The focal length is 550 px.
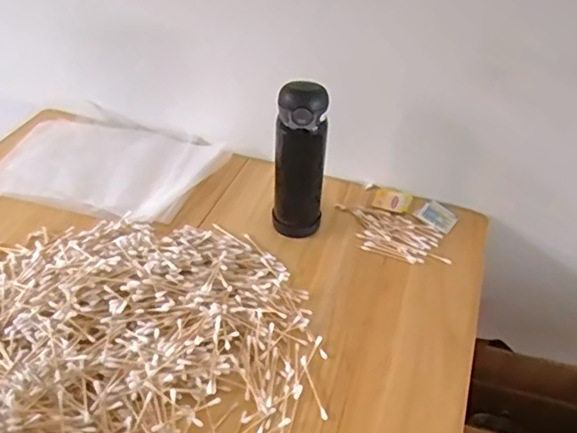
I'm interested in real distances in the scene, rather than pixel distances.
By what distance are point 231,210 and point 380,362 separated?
30.3cm

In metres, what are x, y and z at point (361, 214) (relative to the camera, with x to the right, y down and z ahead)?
(0.103, -0.003, 0.784)

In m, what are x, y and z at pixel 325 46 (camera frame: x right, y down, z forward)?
(0.046, -0.214, 0.698)

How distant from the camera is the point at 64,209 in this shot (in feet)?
2.51

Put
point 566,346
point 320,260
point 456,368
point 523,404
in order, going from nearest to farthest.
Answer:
1. point 456,368
2. point 320,260
3. point 523,404
4. point 566,346

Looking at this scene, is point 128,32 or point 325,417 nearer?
point 325,417

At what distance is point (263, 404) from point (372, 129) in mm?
395

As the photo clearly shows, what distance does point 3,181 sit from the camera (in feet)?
2.59

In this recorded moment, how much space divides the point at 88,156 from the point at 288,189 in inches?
12.53

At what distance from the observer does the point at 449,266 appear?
724 millimetres

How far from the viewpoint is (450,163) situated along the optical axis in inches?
29.92

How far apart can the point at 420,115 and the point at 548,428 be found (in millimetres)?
492

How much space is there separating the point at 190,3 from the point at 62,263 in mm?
386

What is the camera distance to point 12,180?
2.589ft

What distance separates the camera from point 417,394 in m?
0.59

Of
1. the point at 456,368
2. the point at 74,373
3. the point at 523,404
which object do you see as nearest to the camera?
the point at 74,373

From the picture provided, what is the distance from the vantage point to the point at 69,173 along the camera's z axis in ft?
2.62

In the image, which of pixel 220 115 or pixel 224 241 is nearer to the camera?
pixel 224 241

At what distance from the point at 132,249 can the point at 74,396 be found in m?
0.18

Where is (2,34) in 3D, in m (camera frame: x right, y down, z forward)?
(-0.467, -0.298, 0.907)

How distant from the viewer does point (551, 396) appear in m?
0.79

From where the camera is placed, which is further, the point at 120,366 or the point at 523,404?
the point at 523,404

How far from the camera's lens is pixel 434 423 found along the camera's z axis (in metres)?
0.56
